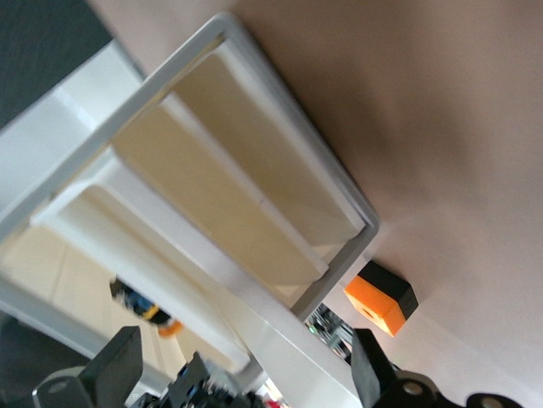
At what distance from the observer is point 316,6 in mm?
235

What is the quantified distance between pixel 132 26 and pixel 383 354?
0.591m

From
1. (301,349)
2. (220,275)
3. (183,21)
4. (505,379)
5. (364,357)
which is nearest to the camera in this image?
(364,357)

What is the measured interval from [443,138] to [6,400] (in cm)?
25.7

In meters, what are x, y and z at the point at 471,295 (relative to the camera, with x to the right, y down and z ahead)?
(0.217, 0.099, 0.384)

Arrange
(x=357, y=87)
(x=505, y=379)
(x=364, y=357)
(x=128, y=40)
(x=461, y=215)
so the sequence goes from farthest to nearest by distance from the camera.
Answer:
1. (x=128, y=40)
2. (x=505, y=379)
3. (x=461, y=215)
4. (x=357, y=87)
5. (x=364, y=357)

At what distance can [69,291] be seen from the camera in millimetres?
347

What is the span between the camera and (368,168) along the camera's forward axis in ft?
1.132

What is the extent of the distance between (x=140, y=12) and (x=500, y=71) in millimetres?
461

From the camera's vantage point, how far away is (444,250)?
0.355 m

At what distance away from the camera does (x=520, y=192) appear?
224 millimetres

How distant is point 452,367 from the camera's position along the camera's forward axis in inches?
26.49

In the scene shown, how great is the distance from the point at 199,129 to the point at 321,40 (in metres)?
0.124

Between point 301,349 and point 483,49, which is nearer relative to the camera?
point 483,49

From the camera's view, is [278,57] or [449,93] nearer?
[449,93]

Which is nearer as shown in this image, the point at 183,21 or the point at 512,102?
the point at 512,102

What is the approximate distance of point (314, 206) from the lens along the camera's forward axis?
47.7 centimetres

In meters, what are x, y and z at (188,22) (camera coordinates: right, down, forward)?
(-0.092, -0.199, 0.394)

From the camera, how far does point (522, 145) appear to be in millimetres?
197

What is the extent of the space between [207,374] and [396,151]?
226 mm

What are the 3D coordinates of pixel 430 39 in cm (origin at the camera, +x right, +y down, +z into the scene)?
(8.4, -8.7, 19.0)

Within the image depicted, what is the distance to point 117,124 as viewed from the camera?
0.911 feet

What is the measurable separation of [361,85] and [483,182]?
0.356 feet
